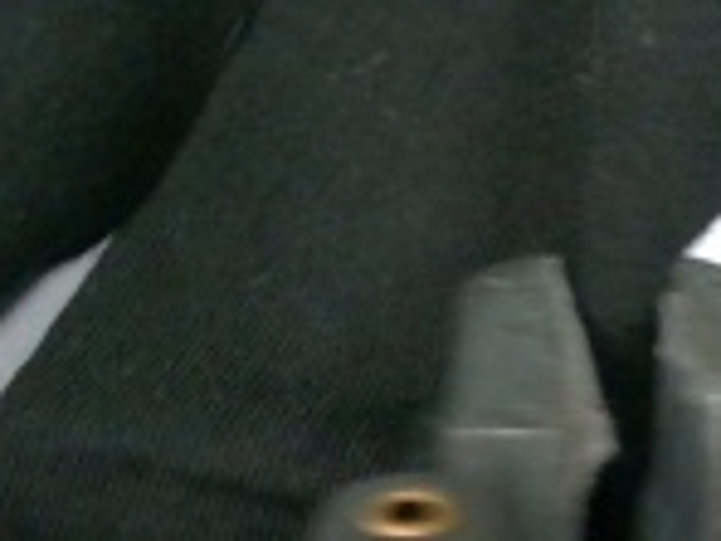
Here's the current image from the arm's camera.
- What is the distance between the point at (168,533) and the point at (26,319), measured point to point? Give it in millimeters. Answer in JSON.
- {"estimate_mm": 25}
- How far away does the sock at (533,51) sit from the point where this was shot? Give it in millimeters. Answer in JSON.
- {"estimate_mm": 107}
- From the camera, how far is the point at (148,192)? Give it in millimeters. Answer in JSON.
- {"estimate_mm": 117}
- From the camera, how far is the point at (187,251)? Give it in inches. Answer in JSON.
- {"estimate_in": 4.2}
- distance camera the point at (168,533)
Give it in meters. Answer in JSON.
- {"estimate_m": 0.099}
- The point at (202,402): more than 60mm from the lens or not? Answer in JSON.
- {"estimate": true}
